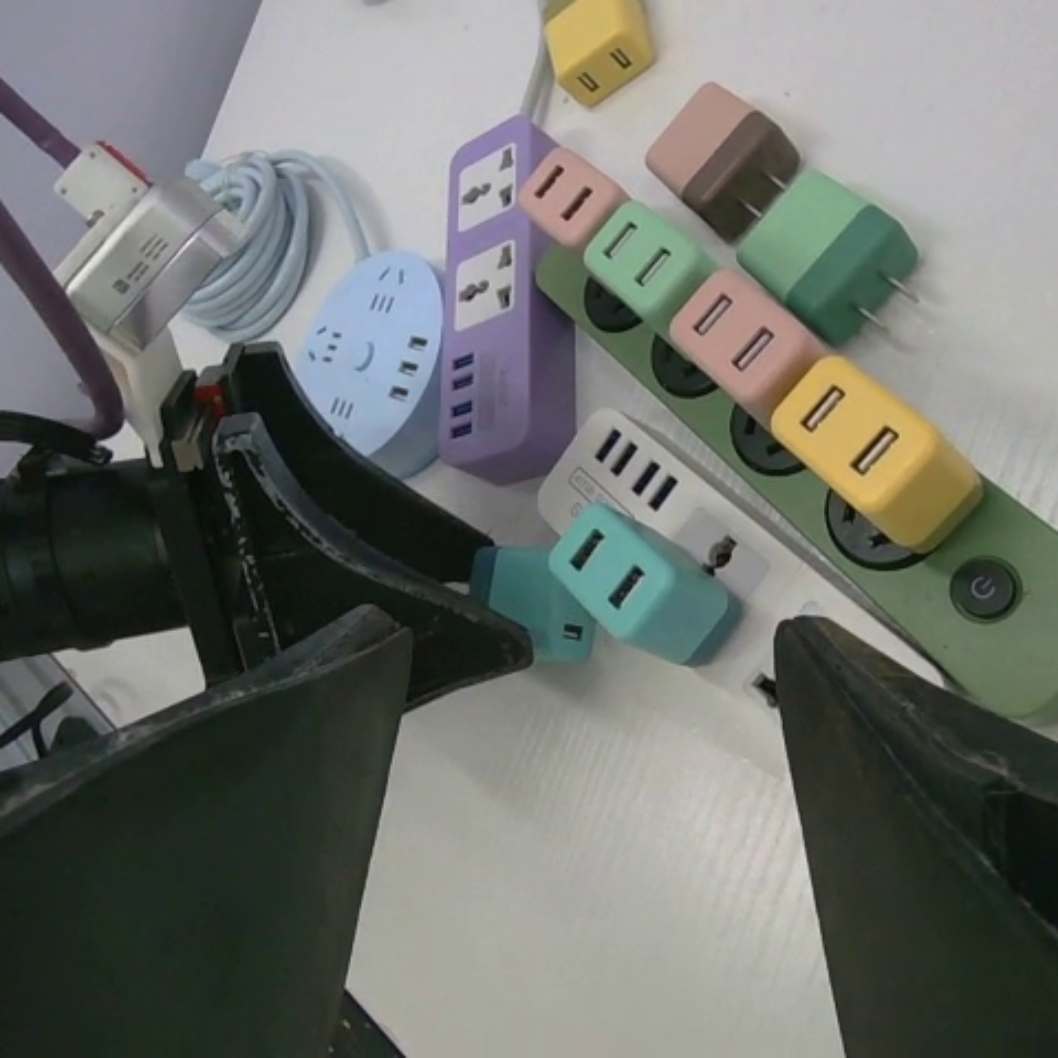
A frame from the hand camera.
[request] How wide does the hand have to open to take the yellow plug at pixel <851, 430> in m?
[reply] To grasp the yellow plug at pixel <851, 430>, the gripper must open about 0.025 metres.
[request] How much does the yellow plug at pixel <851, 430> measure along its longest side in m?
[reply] From one end to the other, the yellow plug at pixel <851, 430> is roughly 0.055 metres.
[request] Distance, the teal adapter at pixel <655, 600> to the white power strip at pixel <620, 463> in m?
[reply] The straight-line distance between the teal adapter at pixel <655, 600> and the white power strip at pixel <620, 463> is 0.086 metres.
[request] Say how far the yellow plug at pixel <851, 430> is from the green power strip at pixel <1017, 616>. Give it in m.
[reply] The distance of the yellow plug at pixel <851, 430> from the green power strip at pixel <1017, 616> is about 0.066 metres.
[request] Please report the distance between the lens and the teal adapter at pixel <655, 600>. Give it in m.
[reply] The depth of the teal adapter at pixel <655, 600> is 0.228 metres.
